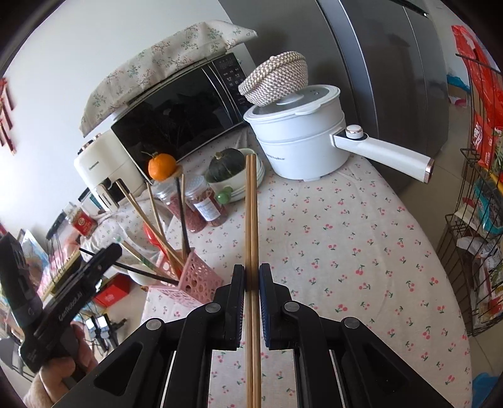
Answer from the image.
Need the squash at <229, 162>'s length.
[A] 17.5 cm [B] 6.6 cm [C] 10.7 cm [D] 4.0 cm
C
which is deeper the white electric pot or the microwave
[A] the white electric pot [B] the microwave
B
